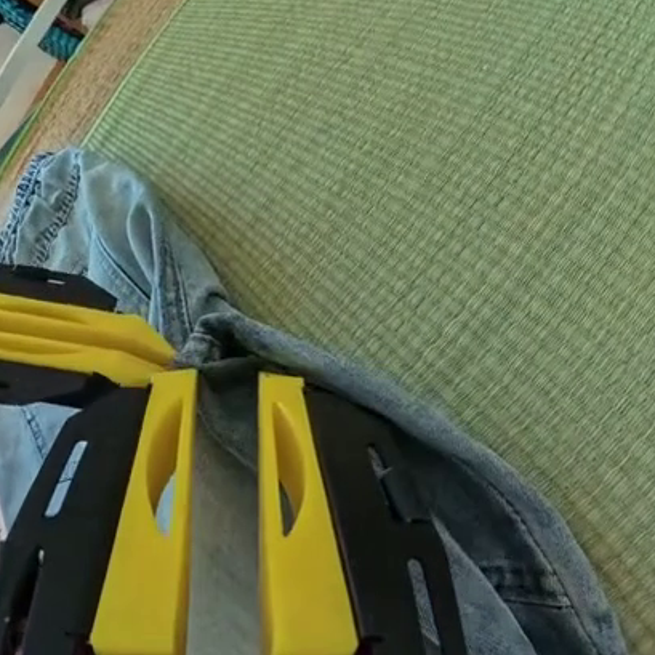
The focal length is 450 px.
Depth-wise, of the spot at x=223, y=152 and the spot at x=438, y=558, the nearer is the spot at x=438, y=558.
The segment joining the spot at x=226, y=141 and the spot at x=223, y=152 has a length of 0.009 metres.
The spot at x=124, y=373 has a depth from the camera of 0.143 metres.
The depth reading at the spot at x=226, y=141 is 0.294 metres.
